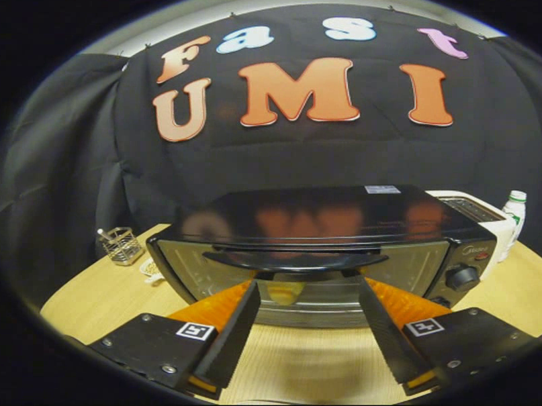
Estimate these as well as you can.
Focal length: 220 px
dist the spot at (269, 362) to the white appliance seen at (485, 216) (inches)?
Approximately 17.2 in
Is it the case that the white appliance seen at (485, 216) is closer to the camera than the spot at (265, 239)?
Nope
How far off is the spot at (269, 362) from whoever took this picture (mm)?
Approximately 213 mm
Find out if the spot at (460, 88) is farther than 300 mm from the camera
Yep
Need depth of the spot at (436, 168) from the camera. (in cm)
Approximately 56.8 cm
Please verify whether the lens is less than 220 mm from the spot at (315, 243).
Yep
